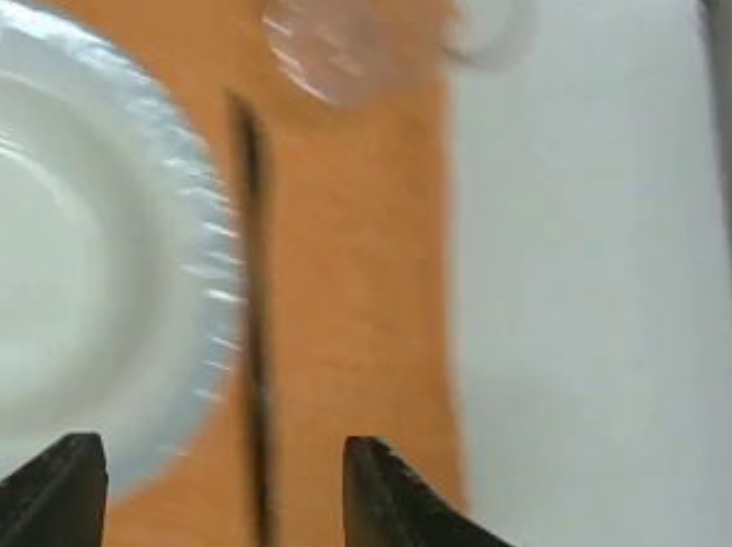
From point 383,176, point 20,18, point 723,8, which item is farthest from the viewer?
point 723,8

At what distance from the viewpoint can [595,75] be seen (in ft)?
2.144

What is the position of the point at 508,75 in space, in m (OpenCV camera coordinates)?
(0.082, -0.115, 0.586)

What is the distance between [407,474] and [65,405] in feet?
0.759

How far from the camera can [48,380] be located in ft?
1.071

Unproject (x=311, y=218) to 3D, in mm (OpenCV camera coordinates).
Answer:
(-25, -25, 440)

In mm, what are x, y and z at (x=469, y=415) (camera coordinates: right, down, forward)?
(52, 73, 496)

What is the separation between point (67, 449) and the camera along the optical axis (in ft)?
0.426

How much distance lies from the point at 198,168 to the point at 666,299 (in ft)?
1.285

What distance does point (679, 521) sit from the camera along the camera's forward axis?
1.998 ft

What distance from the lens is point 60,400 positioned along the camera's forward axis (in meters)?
0.327

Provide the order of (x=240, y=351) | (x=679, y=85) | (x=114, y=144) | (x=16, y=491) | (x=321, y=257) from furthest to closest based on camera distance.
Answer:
(x=679, y=85) → (x=321, y=257) → (x=240, y=351) → (x=114, y=144) → (x=16, y=491)

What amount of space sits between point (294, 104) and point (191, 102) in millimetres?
57

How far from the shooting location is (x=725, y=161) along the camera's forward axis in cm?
76.0

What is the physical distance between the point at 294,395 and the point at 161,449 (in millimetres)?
90

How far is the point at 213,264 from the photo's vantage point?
0.370 meters

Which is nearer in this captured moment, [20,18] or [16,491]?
[16,491]

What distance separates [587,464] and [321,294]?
0.216 meters

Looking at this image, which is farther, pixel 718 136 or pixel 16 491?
pixel 718 136

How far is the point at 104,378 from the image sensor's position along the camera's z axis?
342 mm

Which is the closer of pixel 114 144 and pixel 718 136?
pixel 114 144

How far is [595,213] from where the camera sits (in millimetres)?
619

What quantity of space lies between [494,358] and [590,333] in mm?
93
